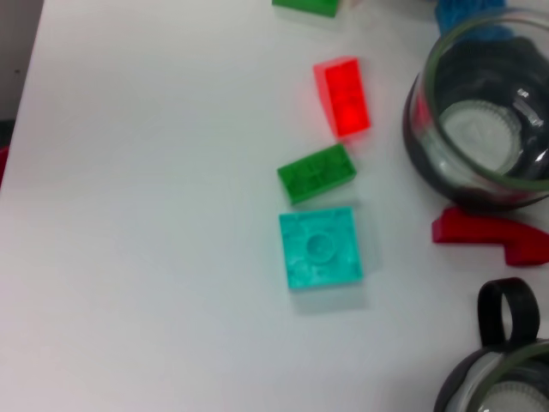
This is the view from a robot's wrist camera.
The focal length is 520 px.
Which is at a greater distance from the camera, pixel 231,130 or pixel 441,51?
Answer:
Pixel 231,130.
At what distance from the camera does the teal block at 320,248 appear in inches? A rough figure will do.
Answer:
9 inches.
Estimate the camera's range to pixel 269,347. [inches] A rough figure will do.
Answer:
9 inches.
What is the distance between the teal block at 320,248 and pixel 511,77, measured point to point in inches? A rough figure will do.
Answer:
4 inches.
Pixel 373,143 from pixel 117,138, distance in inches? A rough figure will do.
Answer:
5 inches.
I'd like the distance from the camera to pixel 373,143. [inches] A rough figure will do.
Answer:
10 inches.
